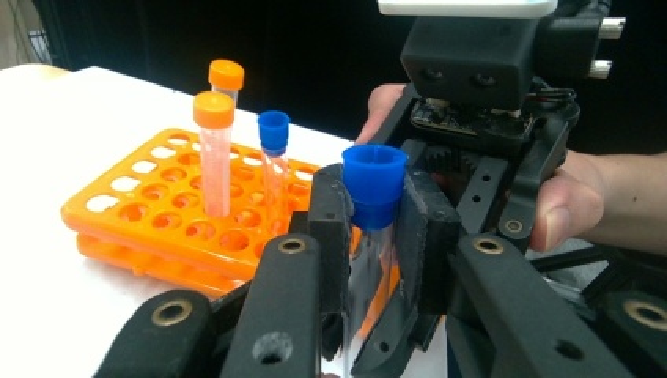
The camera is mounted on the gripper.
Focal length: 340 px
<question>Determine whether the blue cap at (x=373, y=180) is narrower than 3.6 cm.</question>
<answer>Yep.</answer>
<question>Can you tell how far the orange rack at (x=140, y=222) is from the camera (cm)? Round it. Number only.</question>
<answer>21</answer>
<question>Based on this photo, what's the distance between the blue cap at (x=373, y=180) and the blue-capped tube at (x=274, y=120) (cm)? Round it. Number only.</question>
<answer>10</answer>
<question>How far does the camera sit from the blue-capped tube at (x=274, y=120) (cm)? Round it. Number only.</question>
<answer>17</answer>
